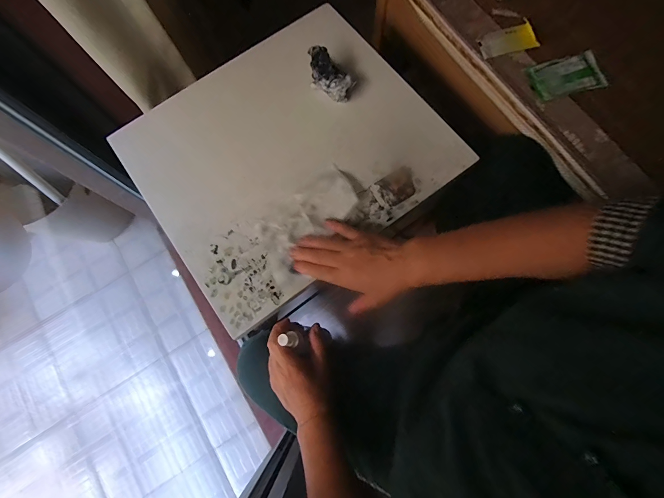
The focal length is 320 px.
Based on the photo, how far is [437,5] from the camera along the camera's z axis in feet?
1.796

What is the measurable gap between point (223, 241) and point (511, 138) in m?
0.516

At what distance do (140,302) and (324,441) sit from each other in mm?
862

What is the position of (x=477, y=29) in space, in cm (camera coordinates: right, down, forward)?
(24.2, -36.5, 53.5)

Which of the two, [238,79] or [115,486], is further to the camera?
[115,486]

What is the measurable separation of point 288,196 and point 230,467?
81.0 cm

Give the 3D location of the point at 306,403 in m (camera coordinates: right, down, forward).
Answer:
(-0.031, 0.190, 0.398)

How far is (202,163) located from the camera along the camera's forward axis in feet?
1.617

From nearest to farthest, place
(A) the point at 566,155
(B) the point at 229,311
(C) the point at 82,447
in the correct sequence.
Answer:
(B) the point at 229,311
(A) the point at 566,155
(C) the point at 82,447

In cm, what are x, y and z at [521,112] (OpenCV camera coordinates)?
(30.6, -22.1, 52.0)

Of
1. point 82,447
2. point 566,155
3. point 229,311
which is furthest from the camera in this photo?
point 82,447

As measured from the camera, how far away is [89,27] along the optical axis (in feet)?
1.414

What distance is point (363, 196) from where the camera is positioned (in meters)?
0.479

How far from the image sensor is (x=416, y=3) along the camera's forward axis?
0.591 metres

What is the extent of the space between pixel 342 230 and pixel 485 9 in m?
0.467

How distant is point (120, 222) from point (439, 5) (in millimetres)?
1022

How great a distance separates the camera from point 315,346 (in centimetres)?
42.1

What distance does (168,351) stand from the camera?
95.3 centimetres

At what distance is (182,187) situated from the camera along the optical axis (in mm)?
487

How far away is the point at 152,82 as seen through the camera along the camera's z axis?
536 mm

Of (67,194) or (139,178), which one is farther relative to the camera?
(67,194)

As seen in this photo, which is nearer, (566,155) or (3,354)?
(566,155)

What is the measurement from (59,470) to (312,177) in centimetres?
122.5
